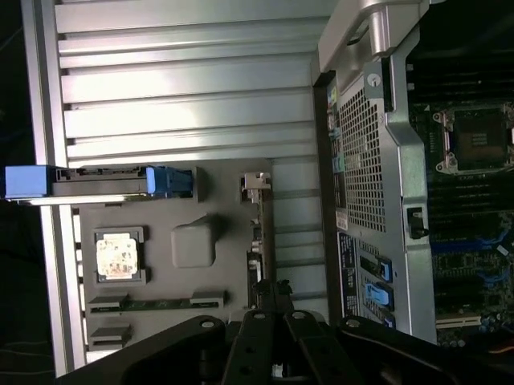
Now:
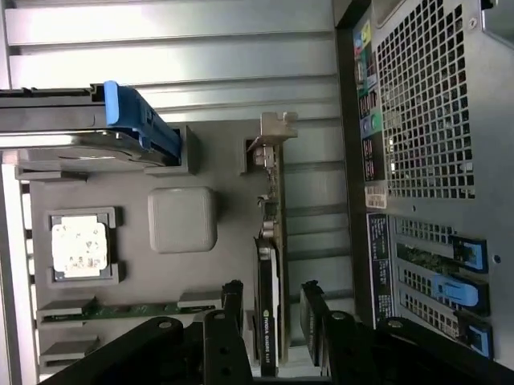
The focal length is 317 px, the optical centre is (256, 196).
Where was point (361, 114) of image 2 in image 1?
[332, 154]
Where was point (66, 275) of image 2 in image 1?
[107, 277]
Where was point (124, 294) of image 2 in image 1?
[150, 292]
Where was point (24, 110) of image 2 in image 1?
[97, 182]
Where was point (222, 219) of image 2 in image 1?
[224, 236]
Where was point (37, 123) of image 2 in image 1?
[105, 190]
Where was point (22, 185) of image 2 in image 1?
[73, 209]
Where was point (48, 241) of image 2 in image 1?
[94, 252]
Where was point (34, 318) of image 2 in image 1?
[82, 310]
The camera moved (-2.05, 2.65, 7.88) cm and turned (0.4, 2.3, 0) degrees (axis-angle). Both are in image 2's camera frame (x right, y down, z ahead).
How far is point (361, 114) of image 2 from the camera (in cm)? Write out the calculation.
Match in image 1: (332, 154)
Lens distortion: small
Corrected for the turn = (332, 154) rotated by (-0.4, -2.3, 0) degrees = (319, 157)
Shift in y = 157 − 114 = 43 px
Pixels from centre = 157 − 196 = -39 px
Depth = (focal length × move down − pixels from centre × move ahead) / shift = (317 × 2.65 − (-39) × 7.88) / 43 = (840.05 − (-307.32)) / 43 = 1147.37 / 43 = 26.7 cm
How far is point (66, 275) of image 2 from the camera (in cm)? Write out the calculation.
Match in image 1: (107, 277)
Lens distortion: small
Corrected for the turn = (107, 277) rotated by (-0.4, -2.3, 0) degrees = (91, 281)
Shift in x = 91 − 66 = 25 px
Pixels from centre = 91 − 256 = -165 px
Depth = (focal length × move right − pixels from centre × move ahead) / shift = (317 × (-2.05) − (-165) × 7.88) / 25 = (-649.85 − (-1300.2)) / 25 = 650.35 / 25 = 26.0 cm
